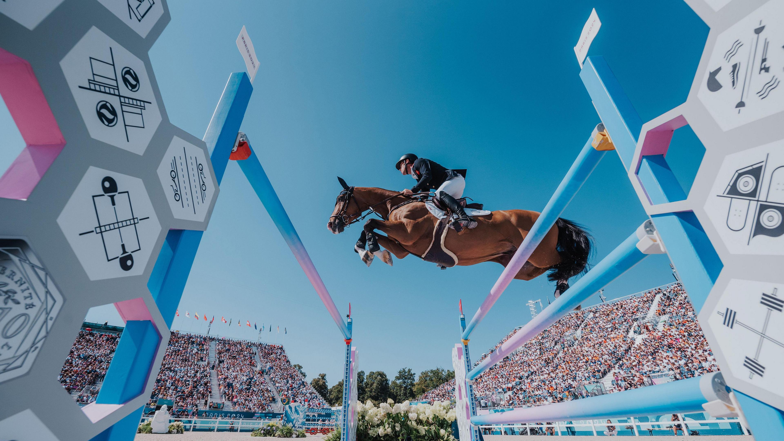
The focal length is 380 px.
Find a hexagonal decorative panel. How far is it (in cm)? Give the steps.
Pixel: (111, 92)
Opposite edges: (81, 38), (143, 153)
Size in the image = √((143 − 81)² + (153 − 38)²) = 131 px
Physical size ≈ 37.7 cm
Distance = focal length × physical size / size in the image = 380 × 37.7 / 131 = 109.4 cm
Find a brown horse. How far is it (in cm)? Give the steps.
Pixel: (463, 243)
Opposite edges: (332, 215), (588, 255)
Size in the image = √((588 − 332)² + (255 − 215)²) = 259 px
Physical size ≈ 255.3 cm
Distance = focal length × physical size / size in the image = 380 × 255.3 / 259 = 374.6 cm
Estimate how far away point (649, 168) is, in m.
1.387
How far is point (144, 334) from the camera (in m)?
1.226
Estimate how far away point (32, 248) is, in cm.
94.4
